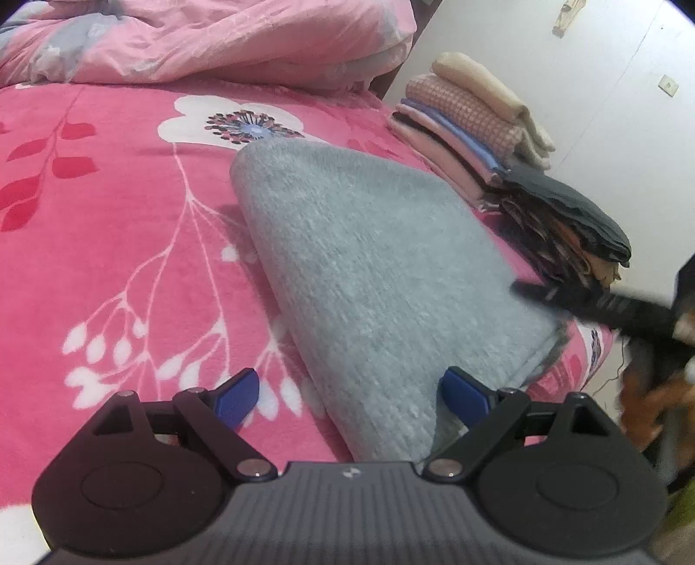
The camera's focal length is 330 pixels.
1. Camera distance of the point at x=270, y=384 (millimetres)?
Approximately 156 mm.
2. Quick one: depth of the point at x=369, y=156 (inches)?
Estimated at 9.8 in.
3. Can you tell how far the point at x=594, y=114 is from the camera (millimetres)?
Estimated at 934 mm.
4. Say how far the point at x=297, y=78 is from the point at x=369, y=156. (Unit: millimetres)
414 mm or so.
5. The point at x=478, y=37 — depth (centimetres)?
Looks like 124.5 cm.
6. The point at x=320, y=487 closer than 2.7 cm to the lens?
no
